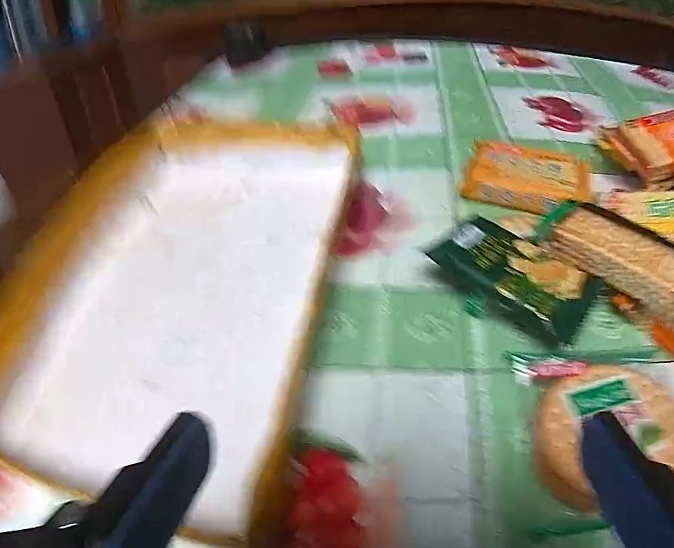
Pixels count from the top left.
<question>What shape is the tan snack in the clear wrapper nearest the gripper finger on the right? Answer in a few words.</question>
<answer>Round, like a disc</answer>
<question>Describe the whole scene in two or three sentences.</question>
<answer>A table is covered with a green and white checked cloth printed with red fruit. A shallow white box with a yellow rim sits on the left, and several packaged snacks in orange, green and clear wrappers lie on the right. Two dark gripper fingers reach in from the bottom of the view.</answer>
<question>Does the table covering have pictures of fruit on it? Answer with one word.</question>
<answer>Yes</answer>
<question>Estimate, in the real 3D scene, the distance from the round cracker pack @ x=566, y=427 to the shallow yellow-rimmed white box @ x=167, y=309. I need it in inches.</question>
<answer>9.3 inches.</answer>
